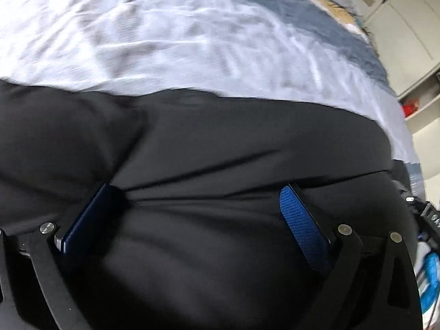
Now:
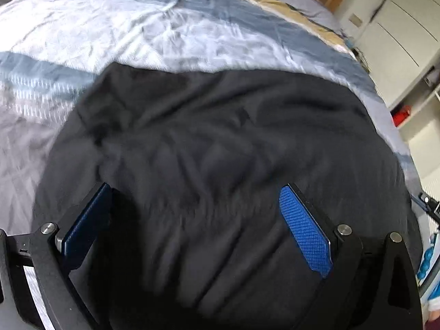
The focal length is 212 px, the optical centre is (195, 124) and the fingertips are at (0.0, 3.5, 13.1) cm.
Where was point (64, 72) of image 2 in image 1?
out of view
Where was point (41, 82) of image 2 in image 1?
out of view
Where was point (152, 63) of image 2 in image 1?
[80, 63]
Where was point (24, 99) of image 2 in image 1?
out of view
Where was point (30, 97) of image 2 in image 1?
out of view
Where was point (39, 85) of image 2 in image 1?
out of view
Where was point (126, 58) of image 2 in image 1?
[49, 56]
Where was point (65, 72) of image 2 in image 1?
out of view
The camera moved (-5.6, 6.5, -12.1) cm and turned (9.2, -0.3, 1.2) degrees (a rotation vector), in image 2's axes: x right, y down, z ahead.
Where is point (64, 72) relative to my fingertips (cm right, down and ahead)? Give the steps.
In image 1: out of view, so can't triangulate
Estimated depth ≈ 26.7 cm
Right of the camera ≈ -19.7 cm
Down from the camera ≈ -7.8 cm
Offset = (right, down, depth) - fingertips = (-19.7, -7.8, 26.7) - (0.0, 3.5, 13.1) = (-19.7, -11.3, 13.6) cm
Would the fingertips close on that exact spot? no
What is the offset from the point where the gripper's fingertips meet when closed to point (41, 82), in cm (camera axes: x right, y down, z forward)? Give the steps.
In image 1: out of view, so can't triangulate
Estimated depth ≈ 24.4 cm
Right of the camera ≈ -22.4 cm
Down from the camera ≈ -6.1 cm
Offset = (right, down, depth) - fingertips = (-22.4, -6.1, 24.4) - (0.0, 3.5, 13.1) = (-22.4, -9.6, 11.3) cm
Would the fingertips close on that exact spot? no
